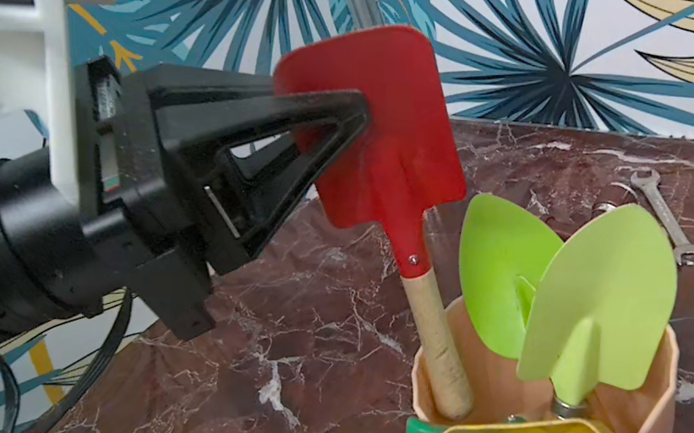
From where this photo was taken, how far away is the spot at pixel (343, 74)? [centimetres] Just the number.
23.9
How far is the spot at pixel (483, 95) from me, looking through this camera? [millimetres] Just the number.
812
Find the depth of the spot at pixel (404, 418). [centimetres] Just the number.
44.1
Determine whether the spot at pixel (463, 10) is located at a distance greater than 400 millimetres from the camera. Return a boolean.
true
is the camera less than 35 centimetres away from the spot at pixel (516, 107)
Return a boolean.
false
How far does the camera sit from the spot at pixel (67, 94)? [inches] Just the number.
7.6
